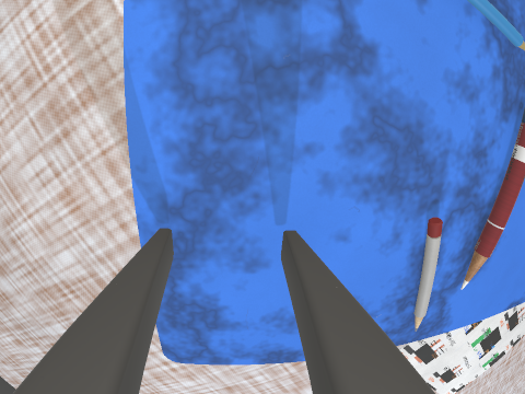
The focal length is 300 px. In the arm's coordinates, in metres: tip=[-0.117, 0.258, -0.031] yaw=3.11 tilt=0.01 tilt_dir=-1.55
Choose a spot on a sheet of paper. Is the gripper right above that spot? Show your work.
Sheet of paper: at (494, 333)
Going straight down, the gripper lands at: (227, 233)
Offset right in the image ~ 0.265 m
Offset up in the image ~ -0.134 m
Image right, in the arm's axes = (cos(yaw), sin(yaw)) = (cos(3.11), sin(3.11)) = (-1.000, 0.032)
Image up, in the arm's axes = (-sin(yaw), cos(yaw)) = (-0.032, -1.000)
Move = offset right * image right + offset up * image up = 0.265 * (-1.000, 0.032) + (-0.134) * (-0.032, -1.000) = (-0.261, 0.142) m
Goal = tip + move = (-0.117, 0.258) + (-0.261, 0.142) = (-0.378, 0.400) m
Length of the move = sqrt((-0.261)**2 + 0.142**2) = 0.297 m
Lined up (within 0.02 m)? 0.297 >= 0.02, so no
